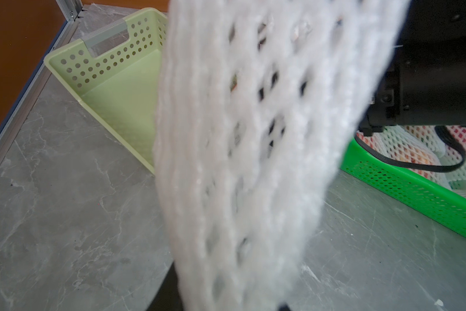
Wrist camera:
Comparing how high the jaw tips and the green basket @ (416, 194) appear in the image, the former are lower.
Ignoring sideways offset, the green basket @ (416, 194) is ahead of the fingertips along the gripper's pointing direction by 15.2 cm.
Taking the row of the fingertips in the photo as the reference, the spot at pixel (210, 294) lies below it.
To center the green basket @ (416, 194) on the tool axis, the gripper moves 28.6 cm right and 10.8 cm down.
